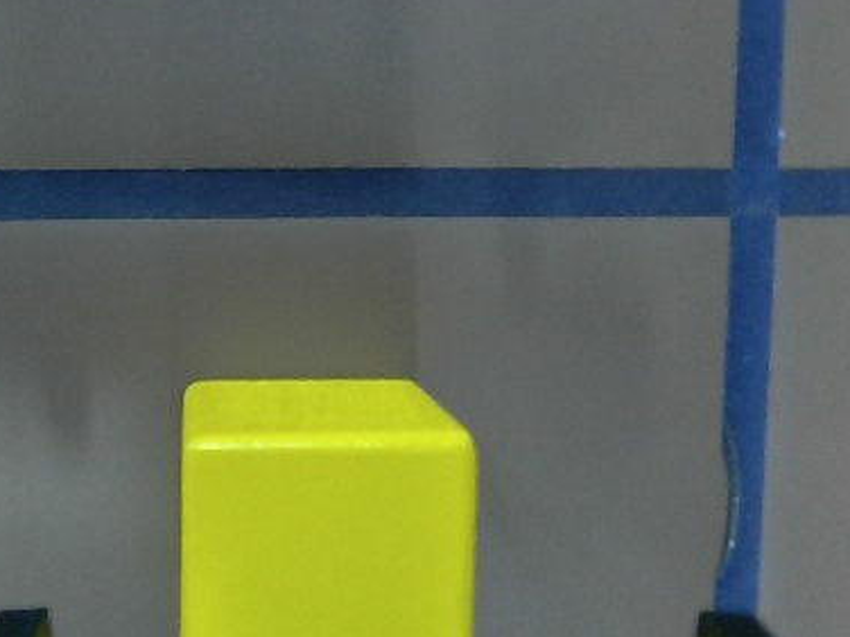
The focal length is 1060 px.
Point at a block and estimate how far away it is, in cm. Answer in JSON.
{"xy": [331, 491], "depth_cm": 17.7}
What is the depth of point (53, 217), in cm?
21.9
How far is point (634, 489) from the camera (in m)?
0.236
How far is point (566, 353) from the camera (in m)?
0.231
